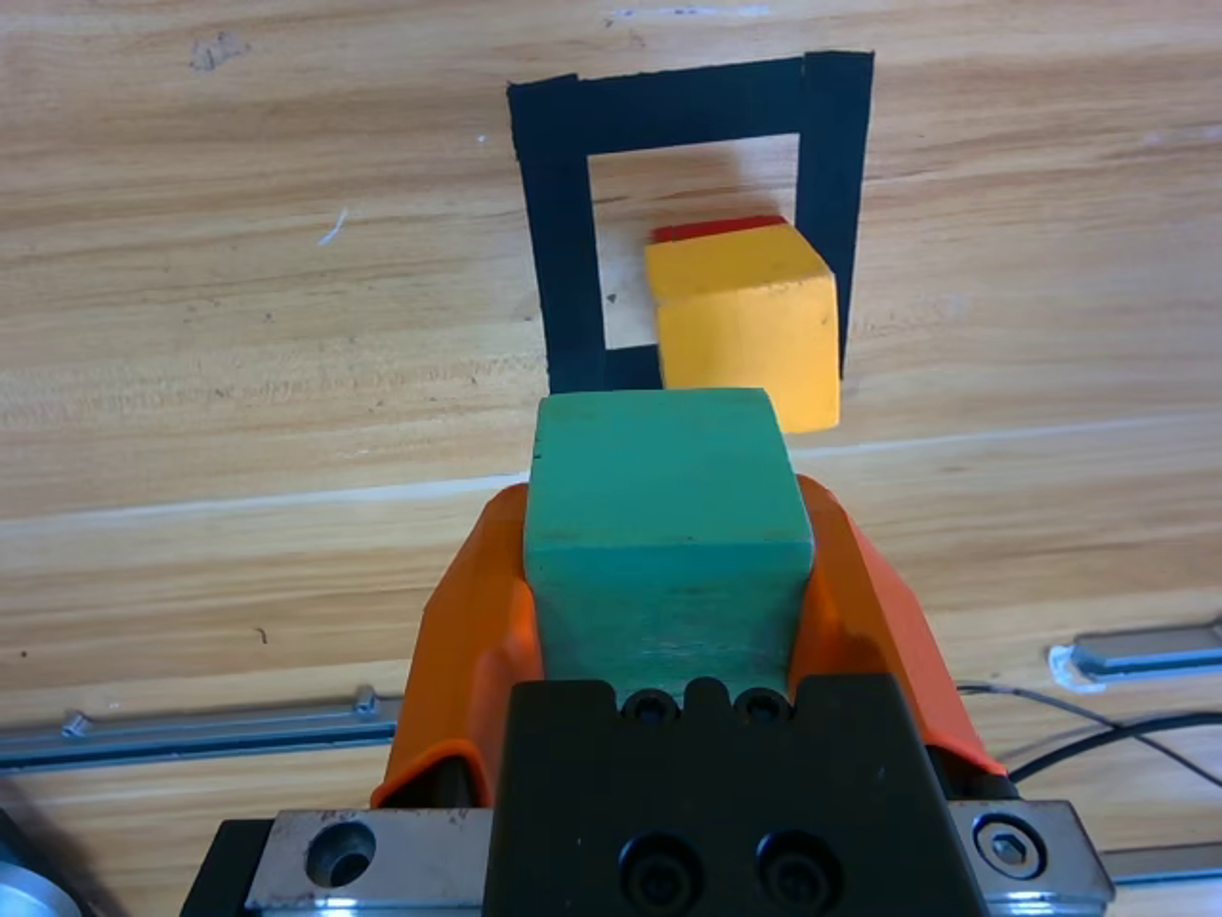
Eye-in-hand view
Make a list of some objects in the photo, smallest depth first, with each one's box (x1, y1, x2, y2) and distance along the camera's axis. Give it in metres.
yellow block: [645, 224, 840, 432], 0.162 m
red block: [653, 214, 787, 243], 0.233 m
metal rail: [1069, 617, 1222, 682], 0.332 m
metal rail: [0, 686, 401, 776], 0.339 m
metal rail: [1102, 841, 1222, 886], 0.446 m

